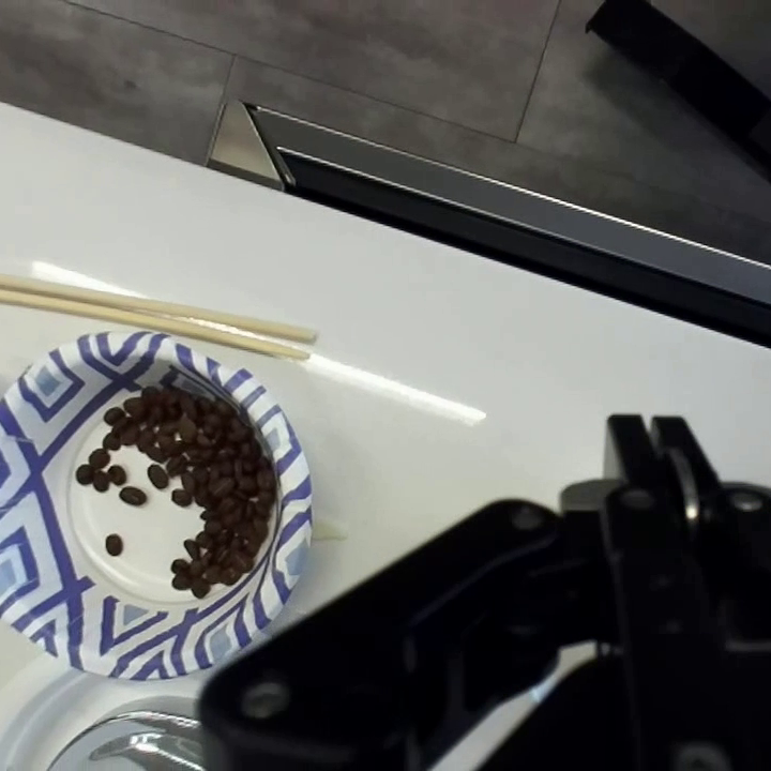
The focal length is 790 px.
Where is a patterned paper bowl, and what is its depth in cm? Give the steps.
Location: (96, 608)
Edge pixels: (68, 663), (202, 357)
Size in pixels = √((202 − 68)² + (663 − 357)²) = 334 px
Real size ≈ 14.3 cm
Depth = focal length × real size / size in pixels = 790 × 14.3 / 334 = 33.8 cm
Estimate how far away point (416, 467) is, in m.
0.366
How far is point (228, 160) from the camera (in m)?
0.408
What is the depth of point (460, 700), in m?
0.108
